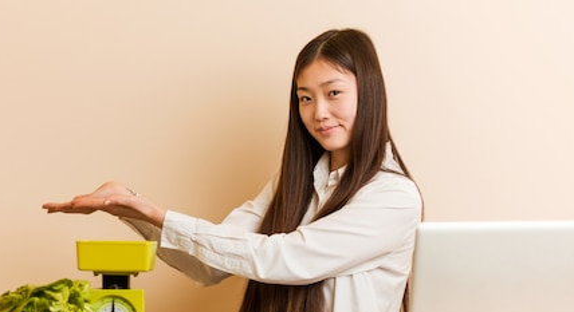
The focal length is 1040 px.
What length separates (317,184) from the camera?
2.96 m

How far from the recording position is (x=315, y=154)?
10.00 ft

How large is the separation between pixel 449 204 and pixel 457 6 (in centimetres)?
63

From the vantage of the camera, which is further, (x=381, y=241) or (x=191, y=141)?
(x=191, y=141)

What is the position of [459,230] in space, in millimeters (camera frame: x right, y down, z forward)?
(338, 148, 2066)

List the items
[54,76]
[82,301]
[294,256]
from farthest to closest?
[54,76], [294,256], [82,301]

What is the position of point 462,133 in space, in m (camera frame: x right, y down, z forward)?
(0.56, -0.07, 3.34)

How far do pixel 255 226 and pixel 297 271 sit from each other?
1.55 ft

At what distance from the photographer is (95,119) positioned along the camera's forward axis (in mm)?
3221

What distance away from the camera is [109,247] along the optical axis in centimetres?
237

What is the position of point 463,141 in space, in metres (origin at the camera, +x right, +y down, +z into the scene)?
(0.56, -0.05, 3.34)

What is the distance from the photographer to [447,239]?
206cm

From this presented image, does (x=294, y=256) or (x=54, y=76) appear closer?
(x=294, y=256)

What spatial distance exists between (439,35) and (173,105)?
870 mm

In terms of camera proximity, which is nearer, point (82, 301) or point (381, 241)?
point (82, 301)

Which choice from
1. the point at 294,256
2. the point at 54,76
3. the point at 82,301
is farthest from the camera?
the point at 54,76

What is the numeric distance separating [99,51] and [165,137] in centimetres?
34

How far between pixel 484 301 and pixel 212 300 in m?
1.37

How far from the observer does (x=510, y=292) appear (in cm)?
210

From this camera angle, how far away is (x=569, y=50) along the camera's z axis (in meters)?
3.38

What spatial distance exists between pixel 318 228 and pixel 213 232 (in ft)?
0.87

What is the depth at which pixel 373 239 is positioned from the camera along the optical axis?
2681 millimetres

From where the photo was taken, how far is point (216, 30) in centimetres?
325
